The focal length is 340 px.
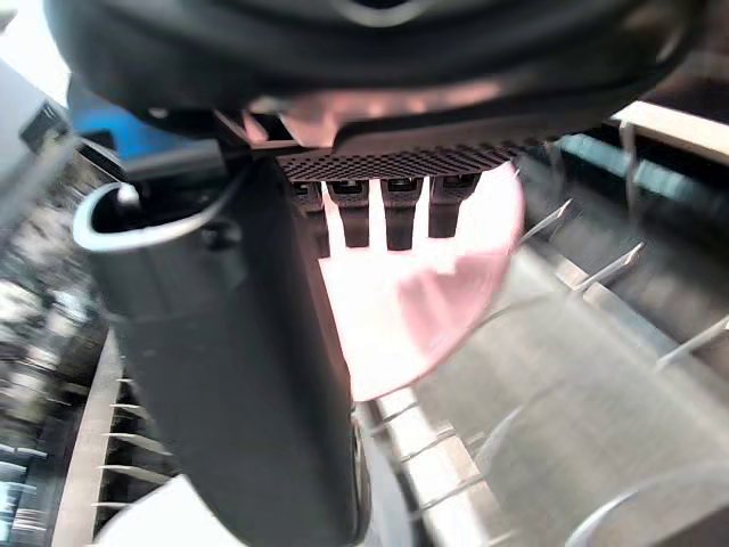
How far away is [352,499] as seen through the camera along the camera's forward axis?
7.9cm

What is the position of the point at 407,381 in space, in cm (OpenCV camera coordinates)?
(1.7, 4.7, 15.6)

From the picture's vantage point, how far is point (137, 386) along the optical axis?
0.054 metres

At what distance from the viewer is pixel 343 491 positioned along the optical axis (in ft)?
0.243

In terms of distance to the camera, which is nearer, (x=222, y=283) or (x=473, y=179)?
(x=222, y=283)

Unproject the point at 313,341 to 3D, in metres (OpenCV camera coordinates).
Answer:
(-0.010, 0.012, 0.062)

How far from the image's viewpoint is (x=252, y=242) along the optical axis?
5.0 centimetres

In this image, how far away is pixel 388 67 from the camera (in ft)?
0.138

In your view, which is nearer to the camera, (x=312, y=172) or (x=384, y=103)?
(x=384, y=103)

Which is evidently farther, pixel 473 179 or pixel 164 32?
pixel 473 179

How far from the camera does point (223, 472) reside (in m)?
0.061

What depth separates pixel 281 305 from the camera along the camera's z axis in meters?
0.054

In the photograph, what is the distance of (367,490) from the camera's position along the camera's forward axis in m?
0.100

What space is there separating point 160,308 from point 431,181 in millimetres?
106

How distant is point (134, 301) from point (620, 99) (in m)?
0.076

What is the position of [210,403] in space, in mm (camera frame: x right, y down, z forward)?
(-25, 20, 54)

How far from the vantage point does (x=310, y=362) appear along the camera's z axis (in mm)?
61

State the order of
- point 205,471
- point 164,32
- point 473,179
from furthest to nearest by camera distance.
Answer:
point 473,179
point 205,471
point 164,32

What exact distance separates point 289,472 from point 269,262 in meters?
0.040

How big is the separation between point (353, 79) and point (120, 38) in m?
0.027

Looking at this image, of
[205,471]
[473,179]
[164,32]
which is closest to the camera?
[164,32]

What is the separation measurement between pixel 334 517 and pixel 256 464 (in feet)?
0.085
